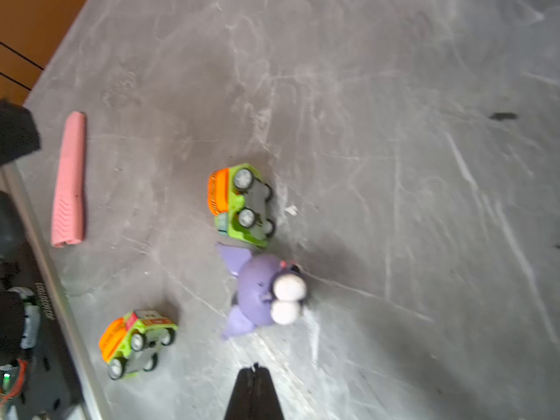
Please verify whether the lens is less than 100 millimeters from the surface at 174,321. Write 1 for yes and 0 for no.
0

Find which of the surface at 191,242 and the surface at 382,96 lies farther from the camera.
the surface at 191,242

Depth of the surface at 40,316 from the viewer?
241 millimeters

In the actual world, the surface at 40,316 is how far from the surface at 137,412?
136 millimeters

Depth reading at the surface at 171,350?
193 millimeters

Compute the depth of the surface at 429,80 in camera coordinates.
171 millimeters

